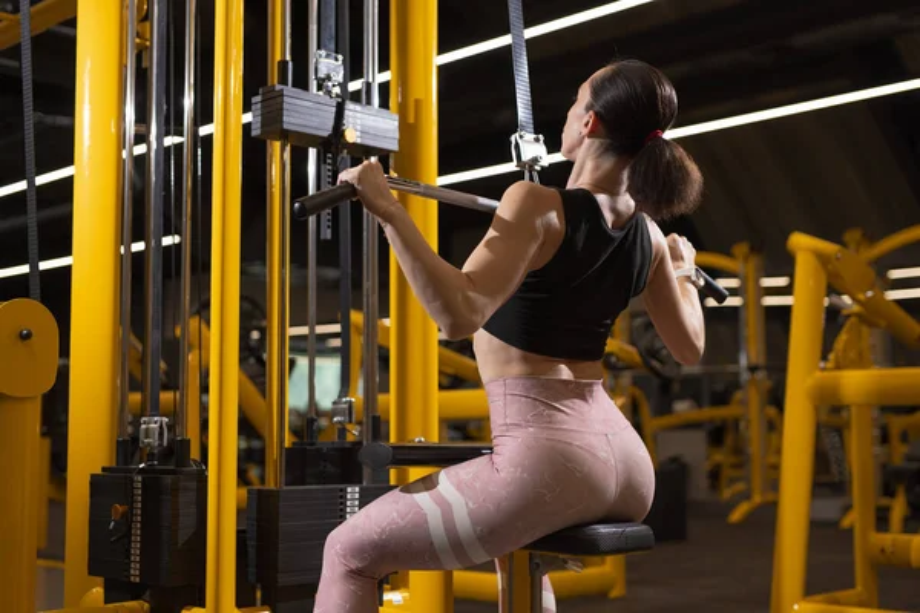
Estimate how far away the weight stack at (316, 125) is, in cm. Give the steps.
Endpoints: (252, 108), (399, 137)
Actual span ≈ 31.8 cm
Span in pixels = sqrt((399 - 252)^2 + (137 - 108)^2) = 150 px
Focal length ≈ 1050 px
Distance from the camera = focal length * actual span / span in pixels = 1050 * 31.8 / 150 = 222.6 cm
